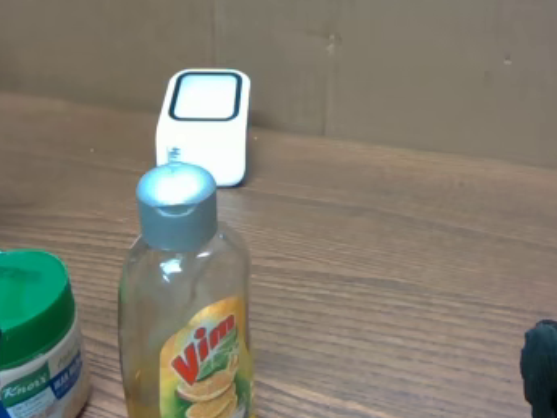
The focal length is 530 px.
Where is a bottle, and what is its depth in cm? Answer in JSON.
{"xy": [186, 357], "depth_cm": 21.3}
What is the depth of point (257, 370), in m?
0.321
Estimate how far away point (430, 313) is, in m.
0.367
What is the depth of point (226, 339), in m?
0.222
